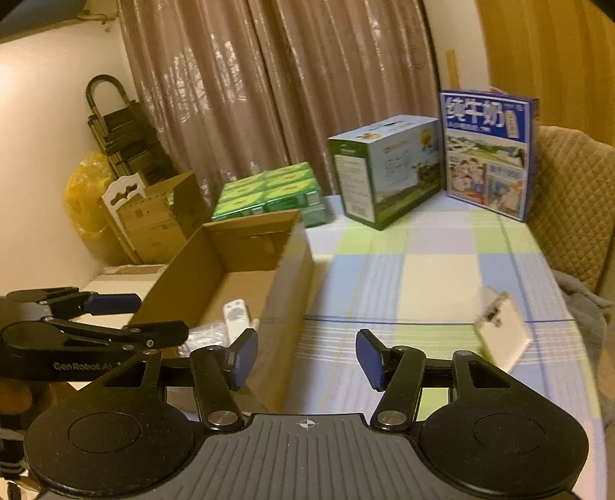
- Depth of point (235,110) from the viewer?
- About 1.503 m from the camera.
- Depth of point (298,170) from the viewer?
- About 0.785 m from the camera.
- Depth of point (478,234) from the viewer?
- About 0.533 m from the camera.
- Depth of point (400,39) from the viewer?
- About 1.063 m from the camera.
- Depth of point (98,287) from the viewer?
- About 1.341 m from the camera.
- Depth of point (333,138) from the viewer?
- About 0.585 m from the camera.
